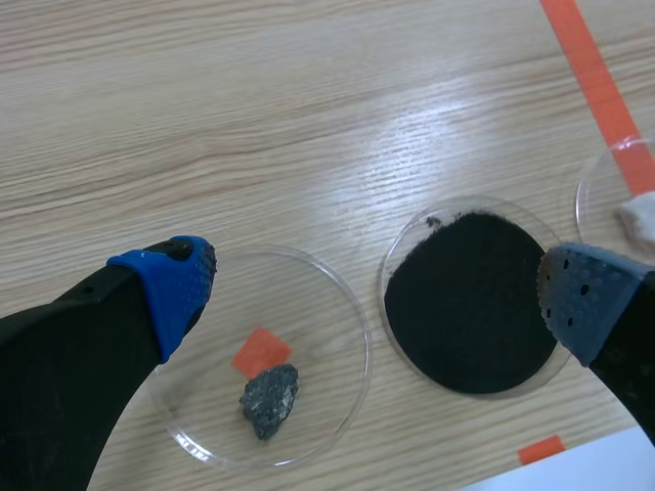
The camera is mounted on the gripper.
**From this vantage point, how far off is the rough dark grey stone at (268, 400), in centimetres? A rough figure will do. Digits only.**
17

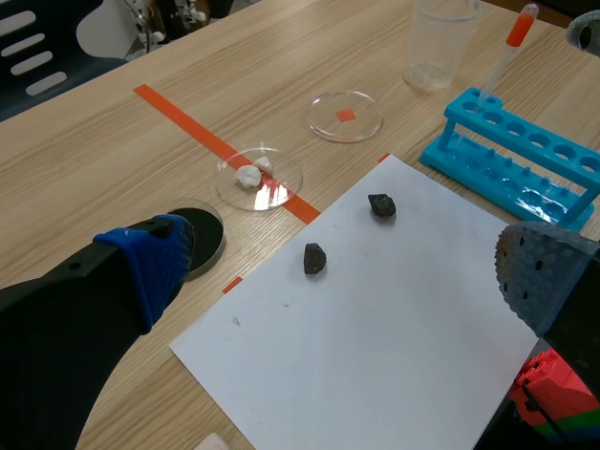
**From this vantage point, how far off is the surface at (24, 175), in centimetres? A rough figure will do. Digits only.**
41

